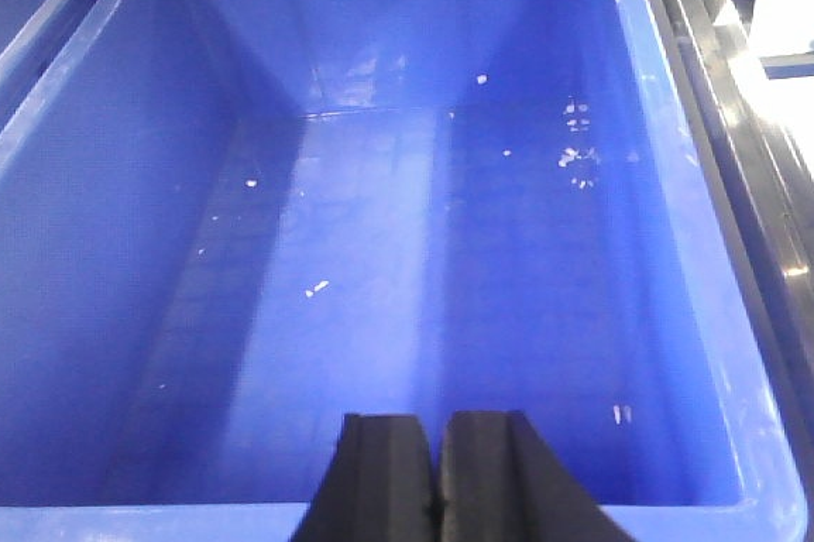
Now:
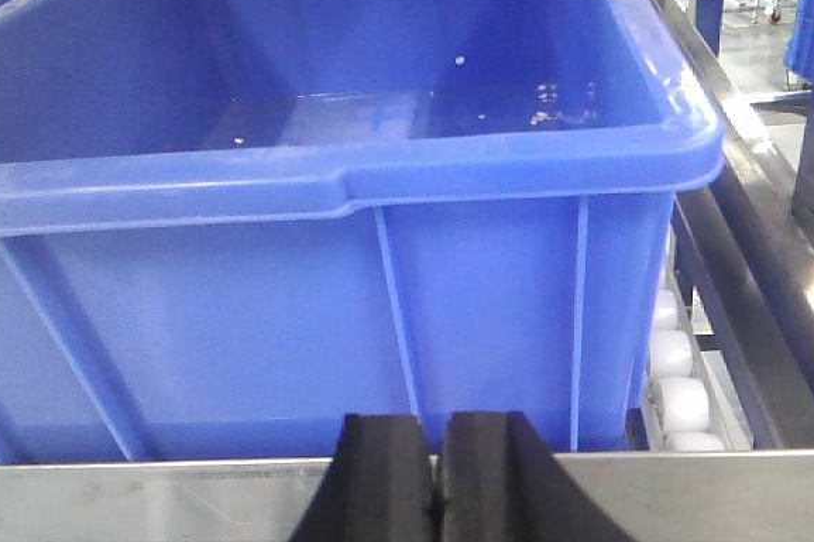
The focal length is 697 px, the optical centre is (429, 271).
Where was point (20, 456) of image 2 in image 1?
out of view
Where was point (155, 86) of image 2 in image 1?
[163, 152]
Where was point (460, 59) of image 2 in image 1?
[482, 78]
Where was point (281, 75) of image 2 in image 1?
[290, 95]
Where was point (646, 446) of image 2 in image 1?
out of view
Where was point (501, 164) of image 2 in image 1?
out of view
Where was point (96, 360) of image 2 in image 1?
out of view
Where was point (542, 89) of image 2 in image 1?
[571, 112]
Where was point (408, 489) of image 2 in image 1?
on the gripper
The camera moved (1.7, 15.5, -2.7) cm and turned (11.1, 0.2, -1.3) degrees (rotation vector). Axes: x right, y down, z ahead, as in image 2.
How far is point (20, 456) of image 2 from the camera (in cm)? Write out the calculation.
Match in image 1: out of view, so can't triangulate
Depth ≈ 33.9 cm
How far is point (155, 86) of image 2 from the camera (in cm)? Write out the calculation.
Match in image 1: (163, 152)
Lens distortion: small
With the camera's turn undone = (163, 152) rotated by (-11.1, -0.2, 1.3) degrees = (165, 282)
Shift in y = 282 - 86 = 196 px
Pixels from centre = 282 - 271 = 11 px
Depth = (focal length × move down - pixels from centre × move ahead) / shift = (697 × 15.5 - 11 × (-2.7)) / 196 = (10803.5 - (-29.7)) / 196 = 10833.2 / 196 = 55.3 cm
